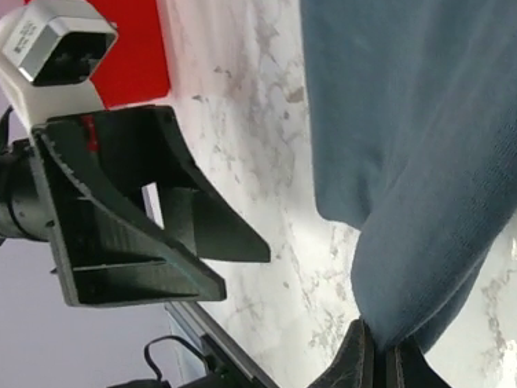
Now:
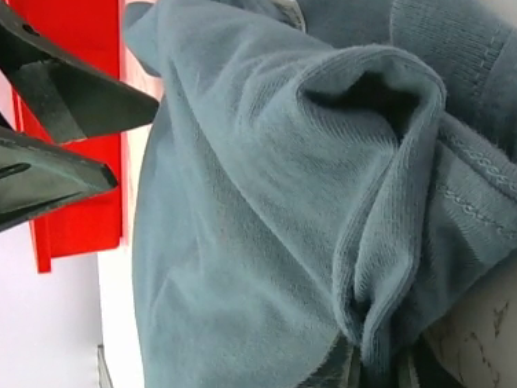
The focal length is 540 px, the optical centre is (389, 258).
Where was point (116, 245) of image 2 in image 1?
[165, 94]
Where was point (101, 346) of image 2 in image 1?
hidden
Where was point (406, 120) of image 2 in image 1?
out of view
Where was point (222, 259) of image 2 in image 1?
out of view
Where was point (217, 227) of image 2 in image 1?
out of view
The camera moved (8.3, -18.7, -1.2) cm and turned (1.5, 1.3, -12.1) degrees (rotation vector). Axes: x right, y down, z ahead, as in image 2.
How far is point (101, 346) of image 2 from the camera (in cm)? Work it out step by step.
In image 1: hidden, so can't triangulate
Depth by eye ≈ 85.9 cm
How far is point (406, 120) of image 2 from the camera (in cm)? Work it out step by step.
In image 1: out of view, so can't triangulate
Depth by eye ≈ 10.8 cm
